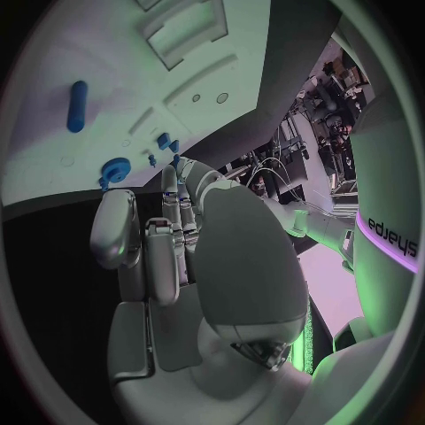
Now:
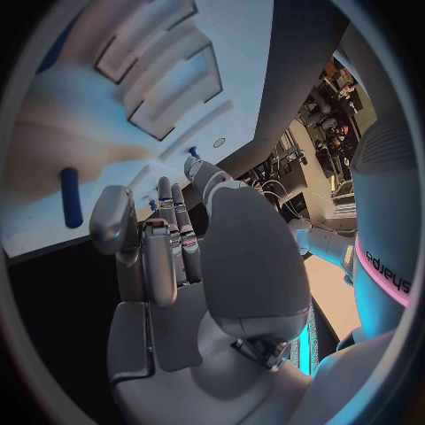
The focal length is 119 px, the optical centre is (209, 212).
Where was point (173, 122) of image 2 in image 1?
[183, 55]
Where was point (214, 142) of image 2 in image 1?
[218, 95]
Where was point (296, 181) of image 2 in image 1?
[296, 173]
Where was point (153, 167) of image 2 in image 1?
[156, 112]
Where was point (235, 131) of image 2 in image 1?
[238, 91]
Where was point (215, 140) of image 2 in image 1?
[219, 93]
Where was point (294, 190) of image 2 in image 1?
[294, 181]
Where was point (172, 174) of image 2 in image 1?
[174, 126]
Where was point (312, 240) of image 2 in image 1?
[310, 222]
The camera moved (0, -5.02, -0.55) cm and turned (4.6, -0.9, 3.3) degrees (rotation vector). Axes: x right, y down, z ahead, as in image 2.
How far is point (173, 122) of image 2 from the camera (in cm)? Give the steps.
Same point in image 1: (183, 55)
Lens distortion: too large to triangulate
Estimated depth ≈ 9.0 cm
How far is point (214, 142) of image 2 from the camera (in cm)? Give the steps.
Same point in image 1: (218, 95)
Lens distortion: too large to triangulate
Estimated depth ≈ 17.8 cm
